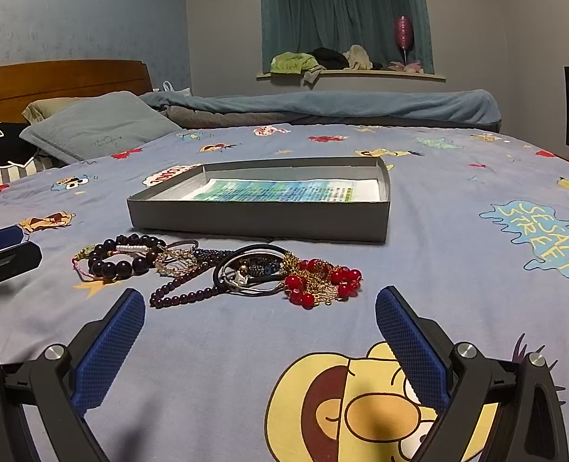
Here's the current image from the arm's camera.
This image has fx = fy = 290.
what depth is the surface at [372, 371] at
13.3 cm
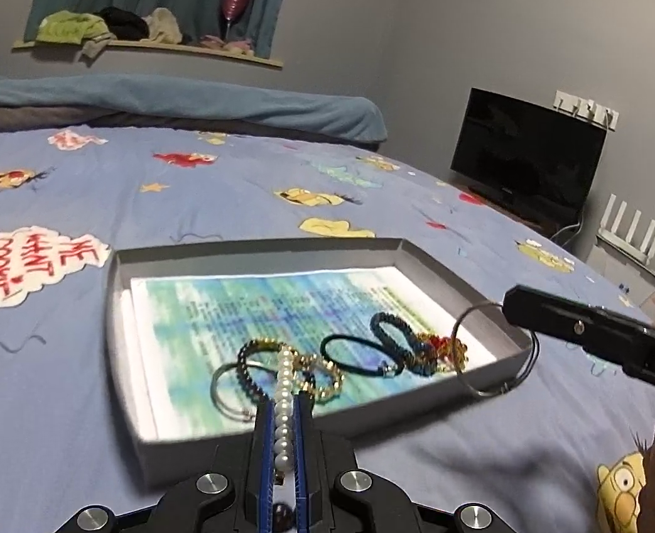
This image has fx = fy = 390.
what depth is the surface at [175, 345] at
23.7 cm
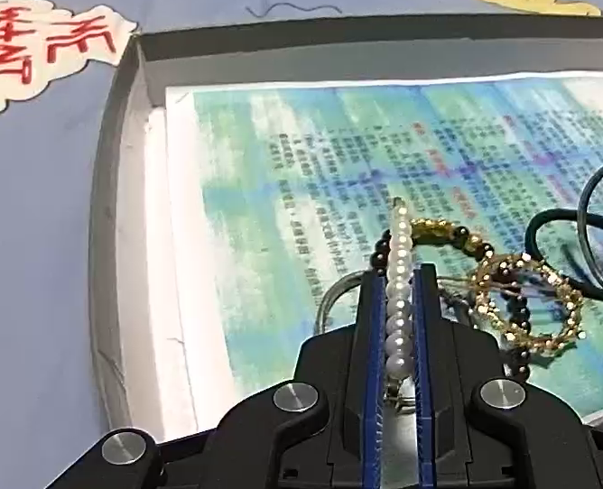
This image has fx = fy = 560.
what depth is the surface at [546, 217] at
19.4 cm
